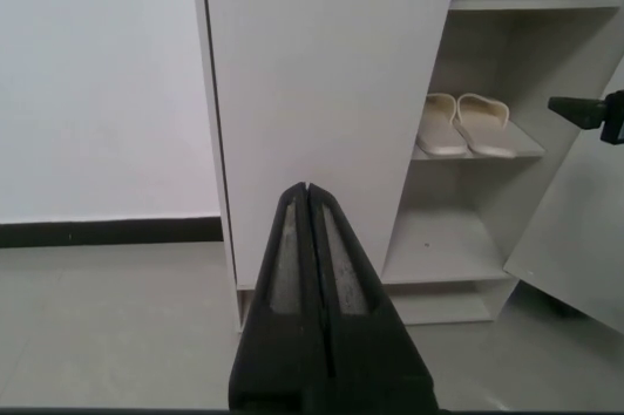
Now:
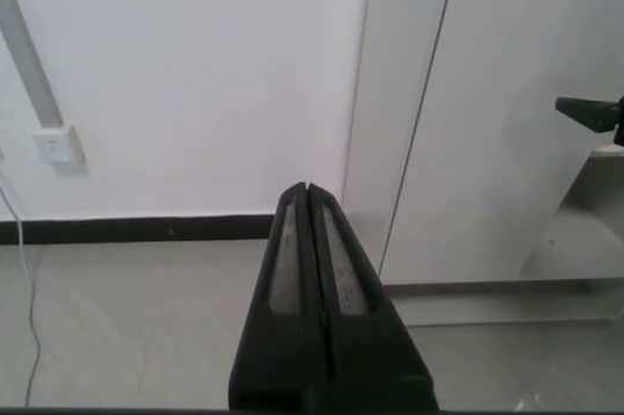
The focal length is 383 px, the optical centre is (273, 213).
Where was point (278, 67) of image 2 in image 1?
[139, 71]
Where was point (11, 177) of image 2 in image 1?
out of view
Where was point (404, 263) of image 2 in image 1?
[253, 265]
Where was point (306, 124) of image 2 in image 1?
[180, 128]
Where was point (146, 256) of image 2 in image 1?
[38, 261]
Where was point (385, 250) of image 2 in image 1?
[228, 252]
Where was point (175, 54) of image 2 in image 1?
[33, 60]
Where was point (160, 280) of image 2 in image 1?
[46, 285]
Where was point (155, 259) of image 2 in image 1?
[46, 264]
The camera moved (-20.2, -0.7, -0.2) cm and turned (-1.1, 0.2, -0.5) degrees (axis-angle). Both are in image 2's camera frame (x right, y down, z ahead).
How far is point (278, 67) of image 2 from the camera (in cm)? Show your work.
In image 1: (139, 71)
Lens distortion: small
Without the rotation = (139, 71) rotated by (1.1, -0.2, 0.5) degrees = (138, 61)
Parallax in x = 138 - 278 = -140 px
Pixels from centre = 138 - 273 = -135 px
Depth = (focal length * move right - pixels from centre * move ahead) / parallax = (383 * (-20.2) - (-135) * (-0.2)) / (-140) = (-7736.6 - 27) / (-140) = -7763.6 / (-140) = 55.5 cm
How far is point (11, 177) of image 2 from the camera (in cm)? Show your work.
In image 1: out of view, so can't triangulate
Estimated depth ~ 62.9 cm
